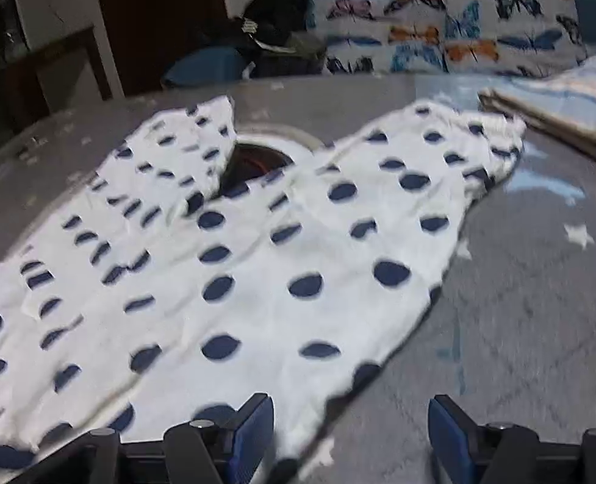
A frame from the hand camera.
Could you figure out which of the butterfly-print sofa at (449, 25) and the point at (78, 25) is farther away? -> The point at (78, 25)
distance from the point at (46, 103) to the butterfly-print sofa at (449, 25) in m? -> Roughly 2.77 m
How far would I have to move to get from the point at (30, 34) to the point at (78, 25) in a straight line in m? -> Roughly 0.49 m
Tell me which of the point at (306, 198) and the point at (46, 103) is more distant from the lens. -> The point at (46, 103)
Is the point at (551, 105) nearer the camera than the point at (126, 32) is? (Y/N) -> Y
